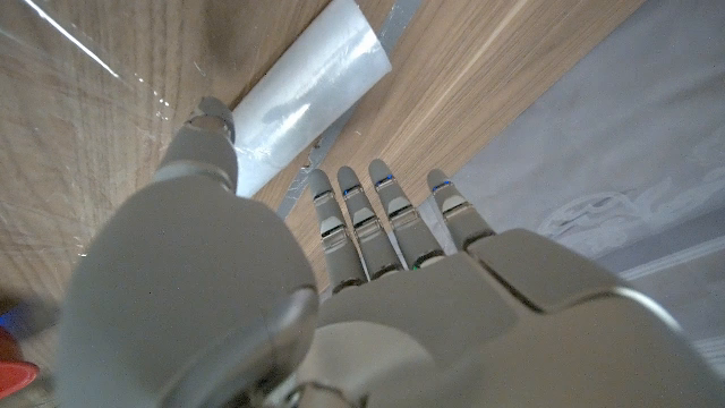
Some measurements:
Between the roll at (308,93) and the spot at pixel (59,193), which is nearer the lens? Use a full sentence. Depth-wise, of the spot at pixel (59,193) and the roll at (308,93), the nearer is the roll at (308,93).
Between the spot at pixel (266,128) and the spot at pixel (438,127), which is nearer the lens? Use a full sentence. Depth-wise, of the spot at pixel (438,127) and the spot at pixel (266,128), the nearer is the spot at pixel (266,128).
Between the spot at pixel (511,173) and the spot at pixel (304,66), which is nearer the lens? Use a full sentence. Depth-wise, of the spot at pixel (304,66) and the spot at pixel (511,173), the nearer is the spot at pixel (304,66).
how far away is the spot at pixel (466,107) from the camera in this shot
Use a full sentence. From where the picture was taken, the spot at pixel (466,107) is about 11.0 in away.
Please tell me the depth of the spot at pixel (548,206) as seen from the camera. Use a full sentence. The range from the camera to the spot at pixel (548,206) is 12.4 in.
